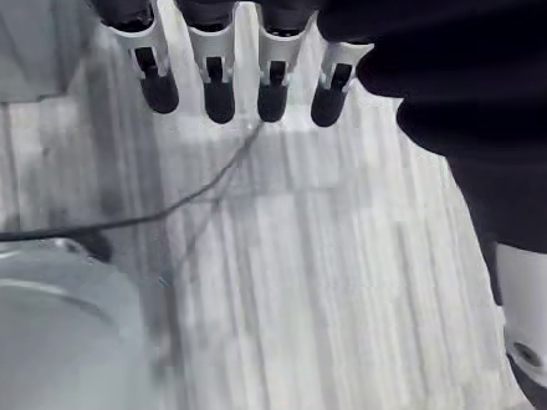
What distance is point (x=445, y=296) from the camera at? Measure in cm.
85.9 cm.
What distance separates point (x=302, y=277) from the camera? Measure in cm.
69.7 cm.
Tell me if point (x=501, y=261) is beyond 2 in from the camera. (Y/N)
Y.
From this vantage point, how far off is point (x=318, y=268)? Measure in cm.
71.4 cm.
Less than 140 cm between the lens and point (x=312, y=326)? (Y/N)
Y.
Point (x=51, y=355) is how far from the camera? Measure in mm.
183 mm.
